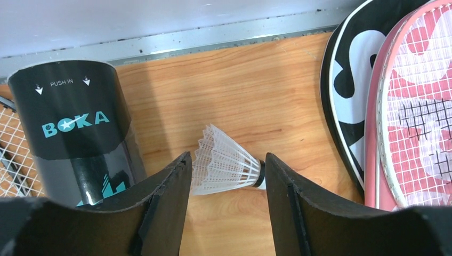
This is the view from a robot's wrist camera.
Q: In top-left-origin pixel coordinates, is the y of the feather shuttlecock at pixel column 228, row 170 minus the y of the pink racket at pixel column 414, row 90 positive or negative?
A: Positive.
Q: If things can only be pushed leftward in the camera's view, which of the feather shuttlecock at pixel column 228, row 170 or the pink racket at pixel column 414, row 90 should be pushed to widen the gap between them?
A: The feather shuttlecock.
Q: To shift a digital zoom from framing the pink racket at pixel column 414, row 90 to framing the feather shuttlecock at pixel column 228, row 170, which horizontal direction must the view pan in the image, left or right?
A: Left.
